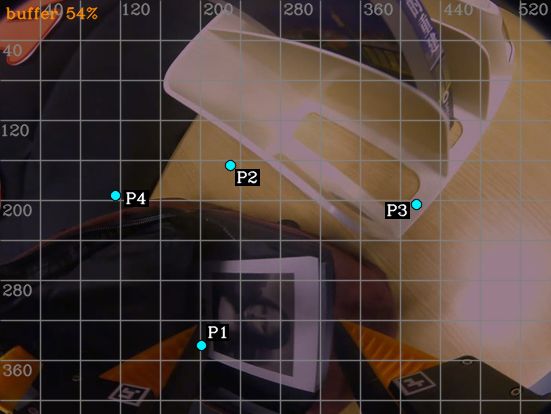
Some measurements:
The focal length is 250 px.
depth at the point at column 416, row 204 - 229 mm
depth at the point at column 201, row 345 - 116 mm
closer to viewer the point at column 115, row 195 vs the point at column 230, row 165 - The point at column 230, row 165
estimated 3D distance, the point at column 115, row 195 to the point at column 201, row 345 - 469 mm
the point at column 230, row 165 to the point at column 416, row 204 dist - 276 mm
